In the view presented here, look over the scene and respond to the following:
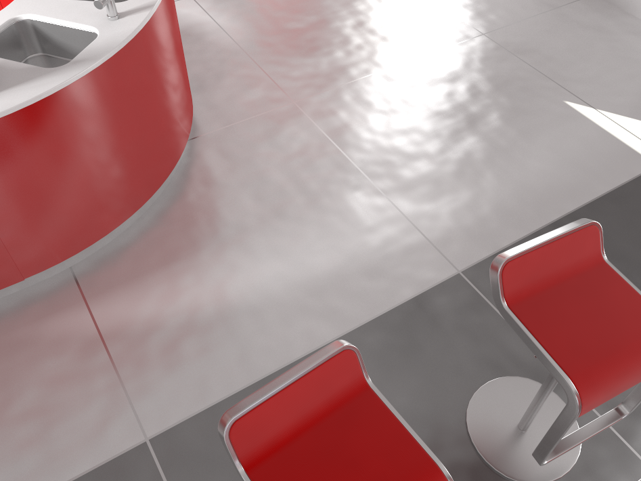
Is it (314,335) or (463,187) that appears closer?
(314,335)

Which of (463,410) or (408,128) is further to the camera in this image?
(408,128)

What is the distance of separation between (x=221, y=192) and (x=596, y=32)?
289 cm

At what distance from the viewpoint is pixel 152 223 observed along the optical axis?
2.92 meters

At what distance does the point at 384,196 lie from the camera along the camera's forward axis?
3.06 m

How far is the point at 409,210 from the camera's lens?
3.00m

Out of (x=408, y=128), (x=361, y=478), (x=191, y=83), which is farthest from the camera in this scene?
(x=191, y=83)

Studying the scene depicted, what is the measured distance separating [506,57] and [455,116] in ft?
2.51

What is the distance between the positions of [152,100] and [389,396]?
1635mm

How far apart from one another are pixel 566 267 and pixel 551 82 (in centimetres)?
232

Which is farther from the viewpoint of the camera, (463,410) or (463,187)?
(463,187)

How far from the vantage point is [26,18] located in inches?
98.6

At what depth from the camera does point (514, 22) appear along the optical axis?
166 inches

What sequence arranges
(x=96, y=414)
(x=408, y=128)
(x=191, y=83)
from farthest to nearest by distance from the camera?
(x=191, y=83), (x=408, y=128), (x=96, y=414)

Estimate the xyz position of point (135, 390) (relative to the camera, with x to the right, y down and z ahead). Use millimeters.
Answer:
(-722, 584, 2343)

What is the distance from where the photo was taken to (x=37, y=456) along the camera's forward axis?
2.17 metres

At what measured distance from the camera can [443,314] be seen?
2589mm

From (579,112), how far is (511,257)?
2.25 meters

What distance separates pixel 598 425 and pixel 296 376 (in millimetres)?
1126

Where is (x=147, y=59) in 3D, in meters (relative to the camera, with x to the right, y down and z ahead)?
(-0.74, -0.77, 2.57)

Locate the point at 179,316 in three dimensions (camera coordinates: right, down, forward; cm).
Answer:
(-61, 32, 257)

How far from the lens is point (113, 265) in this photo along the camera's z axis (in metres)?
2.75

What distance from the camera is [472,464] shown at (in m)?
2.17
